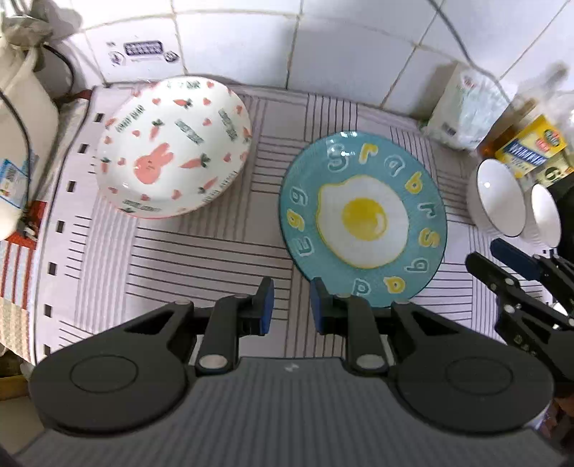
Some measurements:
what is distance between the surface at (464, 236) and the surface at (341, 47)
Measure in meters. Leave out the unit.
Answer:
0.307
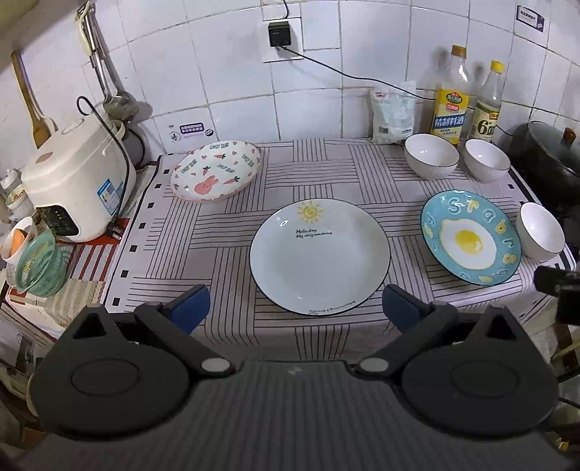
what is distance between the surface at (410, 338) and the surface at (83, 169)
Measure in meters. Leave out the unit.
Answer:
0.544
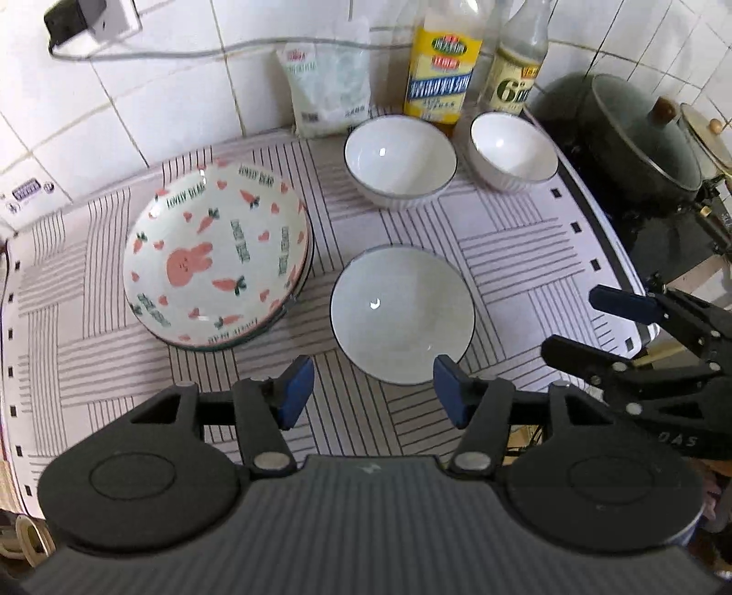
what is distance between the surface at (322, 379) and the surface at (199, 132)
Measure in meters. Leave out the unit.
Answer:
0.353
